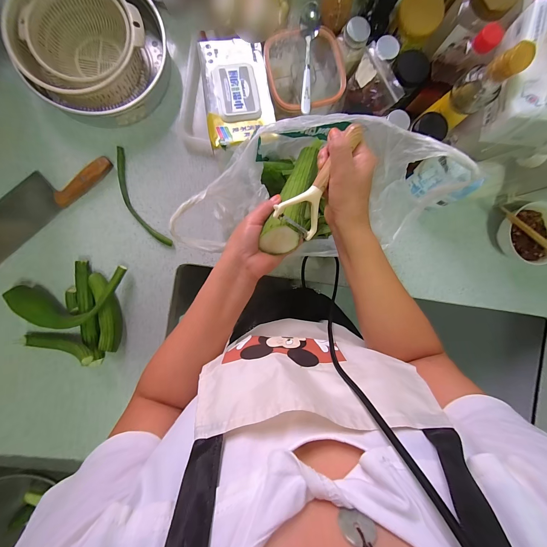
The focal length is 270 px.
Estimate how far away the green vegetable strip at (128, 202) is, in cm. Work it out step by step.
Edges: (116, 146), (169, 247)
Real span ~ 22.5 cm
Apparent span = sqrt((169 - 116)**2 + (247 - 146)**2) = 114 px
Depth = focal length * real span / apparent span = 270 * 22.5 / 114 = 53.3 cm
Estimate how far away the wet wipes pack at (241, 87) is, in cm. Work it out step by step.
Edges: (226, 39), (238, 144)
Real span ~ 18.3 cm
Apparent span = sqrt((238 - 226)**2 + (144 - 39)**2) = 106 px
Depth = focal length * real span / apparent span = 270 * 18.3 / 106 = 46.6 cm
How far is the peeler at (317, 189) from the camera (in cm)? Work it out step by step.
Edges: (359, 125), (305, 240)
Real span ~ 15.5 cm
Apparent span = sqrt((359 - 305)**2 + (240 - 125)**2) = 127 px
Depth = focal length * real span / apparent span = 270 * 15.5 / 127 = 33.0 cm
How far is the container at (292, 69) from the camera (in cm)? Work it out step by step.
Edges: (297, 28), (297, 116)
Real span ~ 17.0 cm
Apparent span = 116 - 28 = 88 px
Depth = focal length * real span / apparent span = 270 * 17.0 / 88 = 52.2 cm
